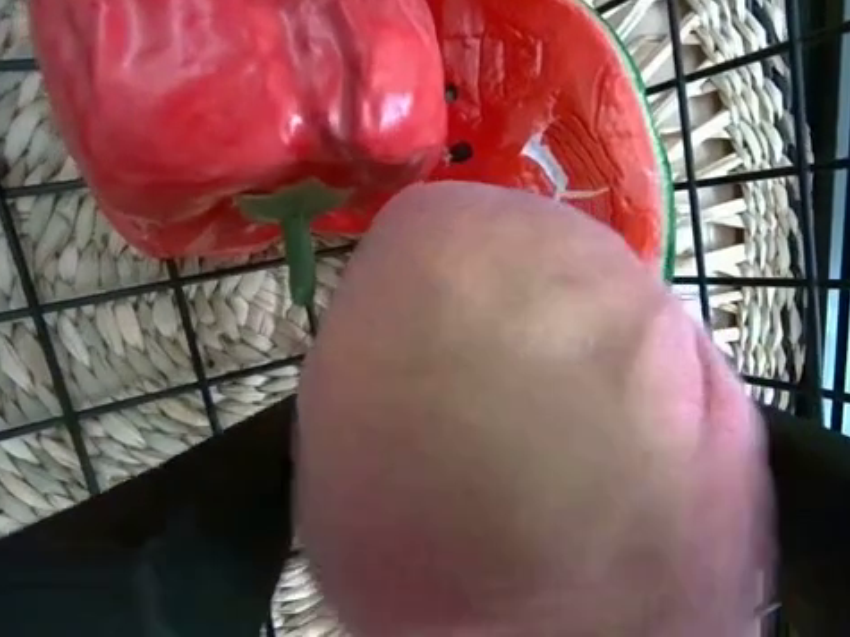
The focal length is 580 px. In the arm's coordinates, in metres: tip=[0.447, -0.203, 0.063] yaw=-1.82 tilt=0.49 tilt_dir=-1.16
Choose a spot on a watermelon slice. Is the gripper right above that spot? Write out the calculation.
Watermelon slice: pixel (553, 136)
Going straight down, the gripper lands at: (520, 413)
Offset right in the picture: about 0.016 m
Offset up in the picture: about 0.056 m
Picture right, in the arm's axes = (cos(yaw), sin(yaw)) = (cos(-1.82), sin(-1.82)) = (-0.247, -0.969)
Picture up, in the arm's axes = (-sin(yaw), cos(yaw)) = (0.969, -0.247)
Move = offset right * picture right + offset up * picture up = 0.016 * (-0.247, -0.969) + 0.056 * (0.969, -0.247) = (0.050, -0.029) m
Target = tip + move = (0.447, -0.203) + (0.050, -0.029) = (0.497, -0.232) m
Length of the move = sqrt(0.050^2 + (-0.029)^2) = 0.058 m
Lined up (within 0.02 m)? 0.058 >= 0.02, so no
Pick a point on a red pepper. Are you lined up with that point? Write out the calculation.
Red pepper: pixel (303, 72)
Going straight down, the gripper lands at: (520, 413)
Offset right in the picture: about -0.040 m
Offset up in the picture: about 0.054 m
Picture right, in the arm's axes = (cos(yaw), sin(yaw)) = (cos(-1.82), sin(-1.82)) = (-0.247, -0.969)
Picture up, in the arm's axes = (-sin(yaw), cos(yaw)) = (0.969, -0.247)
Move = offset right * picture right + offset up * picture up = -0.040 * (-0.247, -0.969) + 0.054 * (0.969, -0.247) = (0.062, 0.025) m
Target = tip + move = (0.447, -0.203) + (0.062, 0.025) = (0.509, -0.178) m
Length of the move = sqrt(0.062^2 + 0.025^2) = 0.067 m
Lined up (within 0.02 m)? 0.067 >= 0.02, so no
